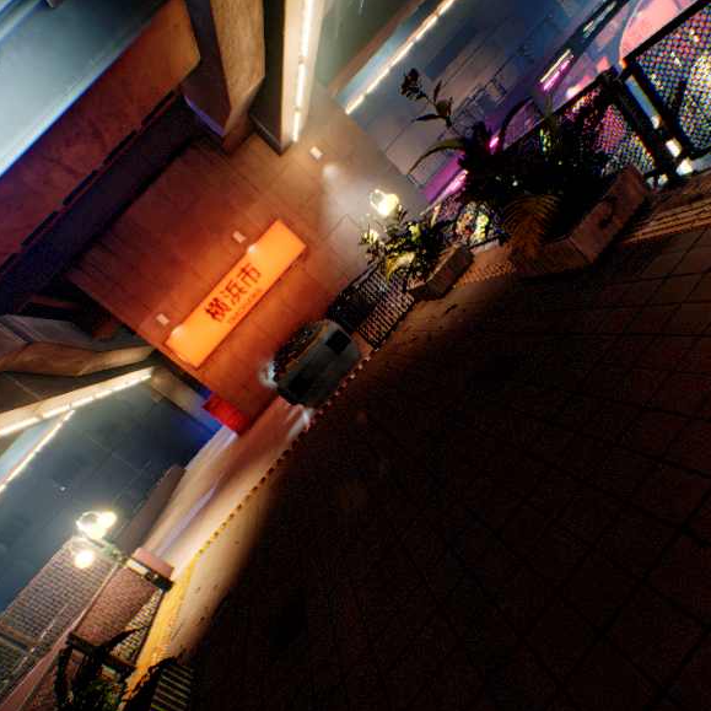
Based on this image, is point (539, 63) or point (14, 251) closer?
point (14, 251)

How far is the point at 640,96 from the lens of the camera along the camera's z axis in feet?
73.0

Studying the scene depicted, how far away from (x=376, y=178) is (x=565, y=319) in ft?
50.0

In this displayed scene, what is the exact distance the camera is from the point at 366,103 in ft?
136

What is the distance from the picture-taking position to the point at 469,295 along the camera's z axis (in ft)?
20.8

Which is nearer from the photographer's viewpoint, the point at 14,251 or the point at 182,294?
the point at 14,251

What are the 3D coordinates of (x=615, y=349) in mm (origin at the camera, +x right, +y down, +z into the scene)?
(1932, -41, 2861)

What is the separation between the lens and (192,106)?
1382 cm

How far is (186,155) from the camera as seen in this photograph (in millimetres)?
15569

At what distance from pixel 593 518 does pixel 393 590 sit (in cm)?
158

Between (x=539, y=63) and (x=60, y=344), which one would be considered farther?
(x=539, y=63)

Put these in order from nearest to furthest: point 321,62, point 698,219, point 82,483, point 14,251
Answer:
point 698,219
point 14,251
point 321,62
point 82,483

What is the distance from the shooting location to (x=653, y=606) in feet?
5.22

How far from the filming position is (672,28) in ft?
10.2

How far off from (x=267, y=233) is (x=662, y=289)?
15091 mm

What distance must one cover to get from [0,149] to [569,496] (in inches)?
431

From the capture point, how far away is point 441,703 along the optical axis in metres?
2.00

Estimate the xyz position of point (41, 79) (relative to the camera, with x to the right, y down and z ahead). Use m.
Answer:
(-6.04, -5.29, 7.97)

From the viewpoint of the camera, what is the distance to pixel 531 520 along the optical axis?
2.38 meters

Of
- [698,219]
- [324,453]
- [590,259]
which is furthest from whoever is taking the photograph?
[324,453]

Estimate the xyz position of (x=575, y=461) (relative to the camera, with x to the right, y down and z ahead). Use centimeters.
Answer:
(140, 68, 243)

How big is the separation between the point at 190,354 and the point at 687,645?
647 inches

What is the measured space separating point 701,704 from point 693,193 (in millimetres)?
3887
